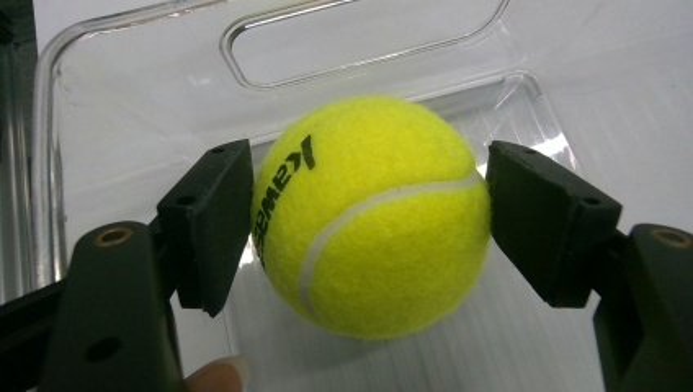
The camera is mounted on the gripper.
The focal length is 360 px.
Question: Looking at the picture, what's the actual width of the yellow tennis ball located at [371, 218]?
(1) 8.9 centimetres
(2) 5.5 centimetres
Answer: (2) 5.5 centimetres

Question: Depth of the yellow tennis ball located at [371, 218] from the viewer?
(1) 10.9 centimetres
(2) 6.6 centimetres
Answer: (2) 6.6 centimetres

